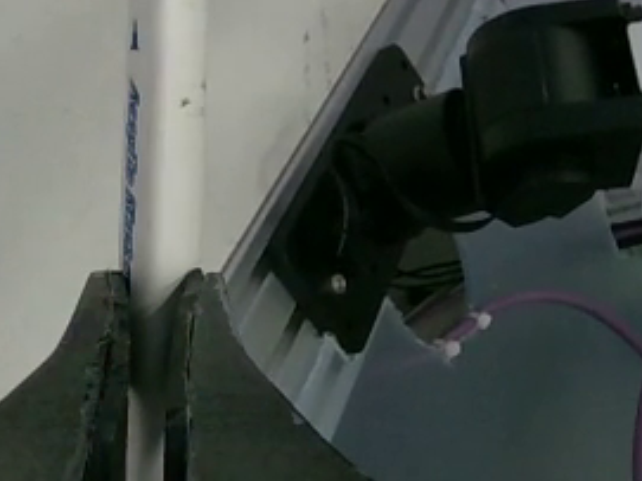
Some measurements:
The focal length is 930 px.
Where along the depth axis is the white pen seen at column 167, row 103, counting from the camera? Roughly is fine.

Somewhere near 5 in.

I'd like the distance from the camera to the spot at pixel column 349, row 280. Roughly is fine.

Its depth is about 18 in.

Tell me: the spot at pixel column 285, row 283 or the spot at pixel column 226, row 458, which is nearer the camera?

The spot at pixel column 226, row 458 is in front.

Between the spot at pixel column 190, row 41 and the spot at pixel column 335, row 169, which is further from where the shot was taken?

The spot at pixel column 335, row 169, by depth.

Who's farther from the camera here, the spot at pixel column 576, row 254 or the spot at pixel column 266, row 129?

It would be the spot at pixel column 576, row 254.

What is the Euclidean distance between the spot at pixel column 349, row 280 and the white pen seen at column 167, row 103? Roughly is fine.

It's about 13 in.

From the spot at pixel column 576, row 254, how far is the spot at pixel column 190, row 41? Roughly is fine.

It's about 25 in.

